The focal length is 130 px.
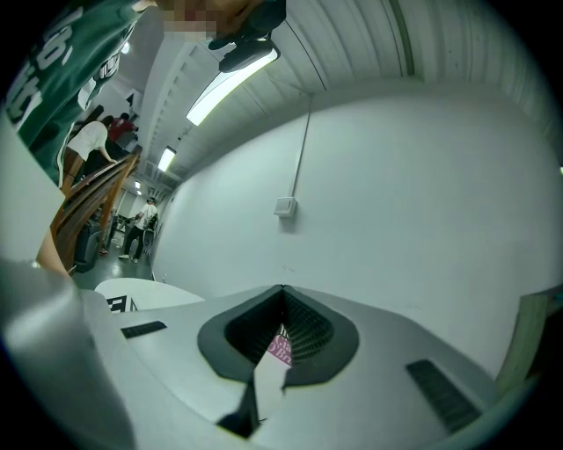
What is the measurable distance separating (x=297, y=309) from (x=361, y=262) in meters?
0.38

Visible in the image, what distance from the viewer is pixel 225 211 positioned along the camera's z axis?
93.0 cm

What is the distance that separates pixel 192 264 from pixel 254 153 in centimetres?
108.4

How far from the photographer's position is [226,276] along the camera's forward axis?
68.4cm

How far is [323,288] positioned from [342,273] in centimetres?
8.2

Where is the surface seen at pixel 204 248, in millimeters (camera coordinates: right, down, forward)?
(-620, 205, 929)

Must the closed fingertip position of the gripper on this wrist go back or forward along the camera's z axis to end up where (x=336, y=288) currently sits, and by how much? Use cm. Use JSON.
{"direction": "forward", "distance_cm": 28.0}

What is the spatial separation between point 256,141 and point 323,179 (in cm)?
89.2

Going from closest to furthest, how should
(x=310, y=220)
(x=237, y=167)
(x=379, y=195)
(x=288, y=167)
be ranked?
(x=379, y=195) < (x=310, y=220) < (x=288, y=167) < (x=237, y=167)

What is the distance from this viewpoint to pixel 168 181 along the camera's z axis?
2.96m

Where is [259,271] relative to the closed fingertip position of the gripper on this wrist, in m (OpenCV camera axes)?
(-0.103, 0.170, 0.469)

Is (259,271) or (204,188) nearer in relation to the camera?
(259,271)

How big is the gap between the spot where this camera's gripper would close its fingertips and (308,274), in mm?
386

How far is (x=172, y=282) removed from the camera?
44.51 inches

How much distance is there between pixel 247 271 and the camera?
61.3cm

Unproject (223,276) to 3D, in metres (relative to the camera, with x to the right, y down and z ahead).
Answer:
(-0.356, 0.317, 0.699)

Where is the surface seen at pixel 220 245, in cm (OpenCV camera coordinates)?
(-42.2, 15.6, 81.8)

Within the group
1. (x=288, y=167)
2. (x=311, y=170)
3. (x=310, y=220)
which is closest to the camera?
(x=310, y=220)

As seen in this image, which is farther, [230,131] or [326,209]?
[230,131]

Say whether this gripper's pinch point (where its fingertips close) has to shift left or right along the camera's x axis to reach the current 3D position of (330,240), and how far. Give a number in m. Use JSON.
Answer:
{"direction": "right", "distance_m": 0.172}

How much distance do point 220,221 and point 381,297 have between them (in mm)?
1002

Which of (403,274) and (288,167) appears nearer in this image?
(403,274)

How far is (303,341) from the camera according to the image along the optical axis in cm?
7.1

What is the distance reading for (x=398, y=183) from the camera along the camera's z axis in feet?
1.26

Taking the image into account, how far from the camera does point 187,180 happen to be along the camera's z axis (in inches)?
89.87

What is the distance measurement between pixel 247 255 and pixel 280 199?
1.061 ft

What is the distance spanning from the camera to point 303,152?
0.71m
